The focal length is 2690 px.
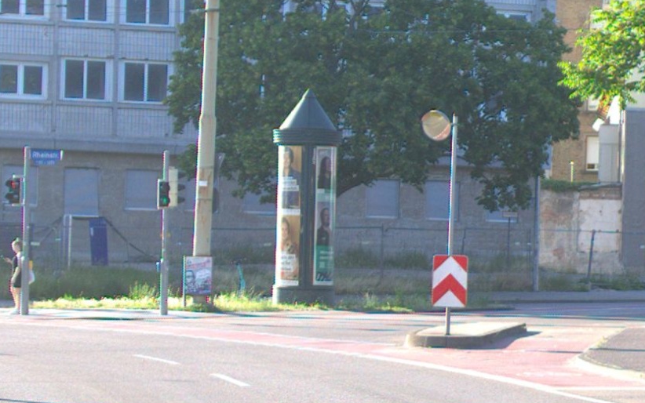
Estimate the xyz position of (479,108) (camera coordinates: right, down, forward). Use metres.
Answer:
(4.57, -2.69, 78.42)

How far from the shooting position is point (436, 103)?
76.7 meters

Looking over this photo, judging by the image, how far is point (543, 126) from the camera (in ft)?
260

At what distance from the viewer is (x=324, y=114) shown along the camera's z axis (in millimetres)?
66562

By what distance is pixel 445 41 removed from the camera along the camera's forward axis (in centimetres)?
7822

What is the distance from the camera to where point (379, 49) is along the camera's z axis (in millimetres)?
78774

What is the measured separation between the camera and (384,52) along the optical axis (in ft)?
259

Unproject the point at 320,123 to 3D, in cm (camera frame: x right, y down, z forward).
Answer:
(-5, -191, 6624)

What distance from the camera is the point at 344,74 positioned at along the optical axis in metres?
77.6

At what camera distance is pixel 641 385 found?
29.3 meters

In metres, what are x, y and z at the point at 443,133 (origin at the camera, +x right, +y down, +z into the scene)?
(3.42, -1.90, 76.09)

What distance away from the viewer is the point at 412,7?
8013 centimetres
